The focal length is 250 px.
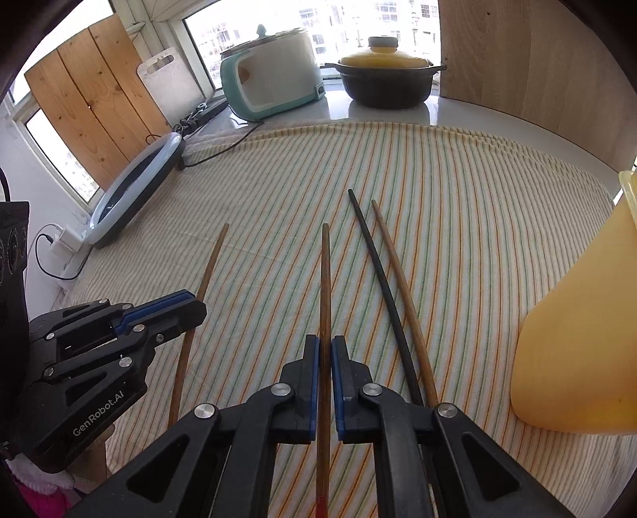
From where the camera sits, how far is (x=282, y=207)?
22.7cm

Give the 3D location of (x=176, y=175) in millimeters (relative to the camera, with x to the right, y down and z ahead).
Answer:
(-230, -160, 318)

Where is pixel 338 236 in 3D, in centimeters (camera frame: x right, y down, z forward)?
(1.4, -3.2, 19.6)

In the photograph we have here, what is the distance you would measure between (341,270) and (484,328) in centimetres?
11.3

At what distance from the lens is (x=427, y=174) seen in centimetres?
21.0

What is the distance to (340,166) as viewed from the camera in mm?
239

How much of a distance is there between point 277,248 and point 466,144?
0.249m

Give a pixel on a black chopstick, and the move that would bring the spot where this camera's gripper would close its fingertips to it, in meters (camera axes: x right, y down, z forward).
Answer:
[378, 271], offset (0.040, -0.040, 0.044)

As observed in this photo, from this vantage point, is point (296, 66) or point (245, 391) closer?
point (245, 391)

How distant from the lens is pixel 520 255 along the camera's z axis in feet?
0.491

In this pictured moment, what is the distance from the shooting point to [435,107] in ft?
0.976

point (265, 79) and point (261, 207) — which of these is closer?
point (261, 207)

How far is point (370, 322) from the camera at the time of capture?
0.523 feet

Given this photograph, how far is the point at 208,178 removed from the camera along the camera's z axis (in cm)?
28.9

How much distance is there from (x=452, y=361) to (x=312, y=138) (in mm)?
287

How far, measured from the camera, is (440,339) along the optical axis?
5.66 inches

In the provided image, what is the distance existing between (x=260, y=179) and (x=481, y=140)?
279 millimetres

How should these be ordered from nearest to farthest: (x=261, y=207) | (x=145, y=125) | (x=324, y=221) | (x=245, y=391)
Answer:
(x=245, y=391), (x=324, y=221), (x=261, y=207), (x=145, y=125)
